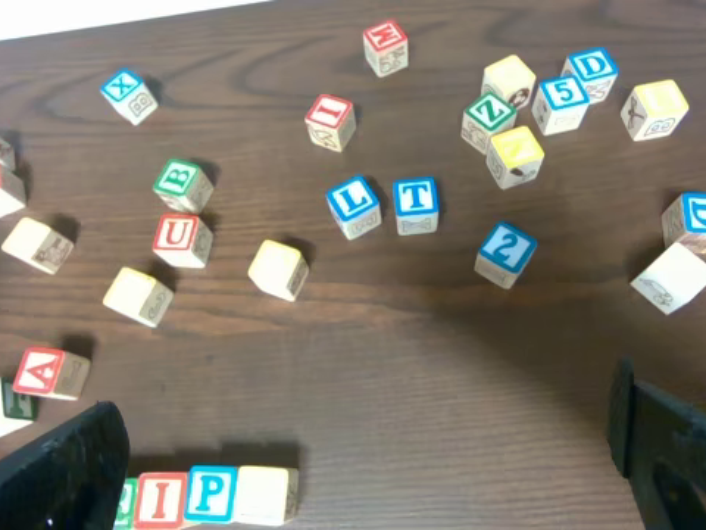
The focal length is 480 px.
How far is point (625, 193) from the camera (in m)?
0.36
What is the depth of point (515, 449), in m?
0.30
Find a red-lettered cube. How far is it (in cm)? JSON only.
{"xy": [55, 368], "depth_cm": 32.2}
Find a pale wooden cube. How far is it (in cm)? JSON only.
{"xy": [37, 245], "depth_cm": 36.3}
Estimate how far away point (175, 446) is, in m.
0.32
